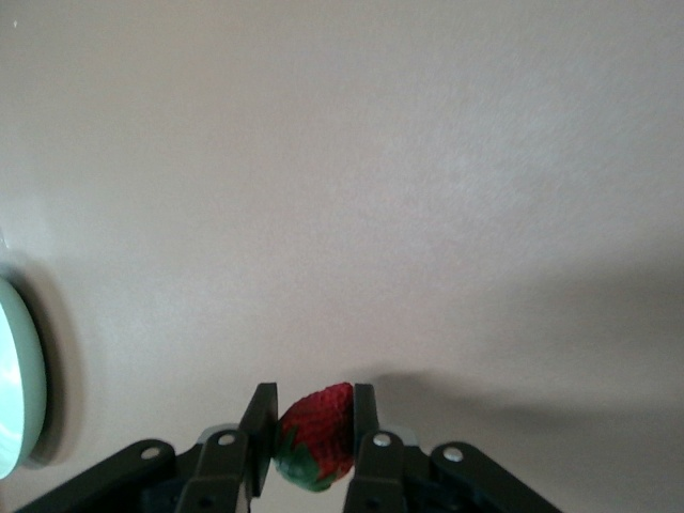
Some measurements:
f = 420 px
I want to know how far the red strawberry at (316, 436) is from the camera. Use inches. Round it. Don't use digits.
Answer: Five inches.
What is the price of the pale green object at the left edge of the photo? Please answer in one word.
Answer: Unknown
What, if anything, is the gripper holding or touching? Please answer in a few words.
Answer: A red strawberry
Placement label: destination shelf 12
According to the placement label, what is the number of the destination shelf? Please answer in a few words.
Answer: Shelf 12
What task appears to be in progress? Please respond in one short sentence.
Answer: The gripper appears to be picking up and moving a strawberry.
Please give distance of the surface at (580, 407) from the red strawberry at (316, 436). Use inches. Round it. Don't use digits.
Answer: Four inches.
